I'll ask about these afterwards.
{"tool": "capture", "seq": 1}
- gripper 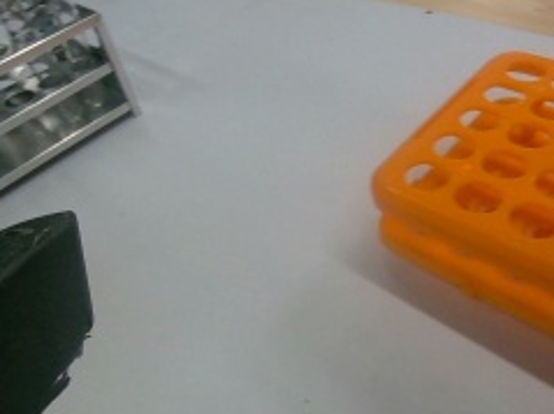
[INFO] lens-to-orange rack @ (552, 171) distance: 19 cm
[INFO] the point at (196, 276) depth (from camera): 25 cm
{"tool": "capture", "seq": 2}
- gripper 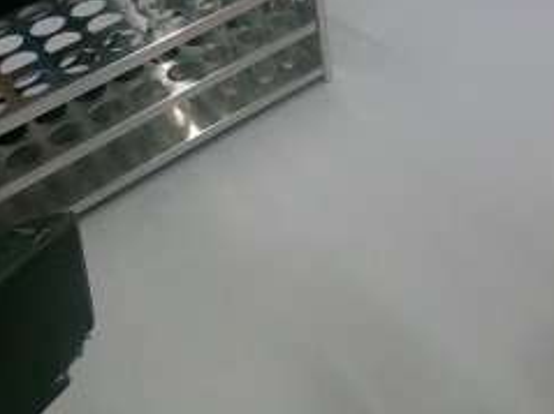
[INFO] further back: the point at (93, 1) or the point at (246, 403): The point at (93, 1)
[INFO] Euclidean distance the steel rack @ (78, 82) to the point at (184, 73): 6 cm
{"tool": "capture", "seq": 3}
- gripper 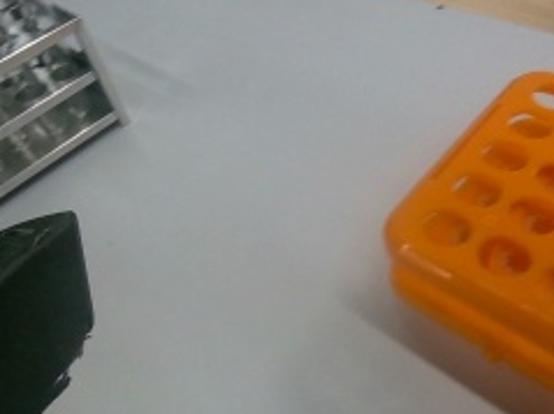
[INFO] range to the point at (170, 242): 26 cm
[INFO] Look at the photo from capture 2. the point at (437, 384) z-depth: 19 cm
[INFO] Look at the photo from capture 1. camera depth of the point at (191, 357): 22 cm
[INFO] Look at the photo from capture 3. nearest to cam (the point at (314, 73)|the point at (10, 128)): The point at (10, 128)
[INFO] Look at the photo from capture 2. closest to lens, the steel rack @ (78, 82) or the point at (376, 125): The steel rack @ (78, 82)
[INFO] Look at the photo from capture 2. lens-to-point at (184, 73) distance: 28 cm
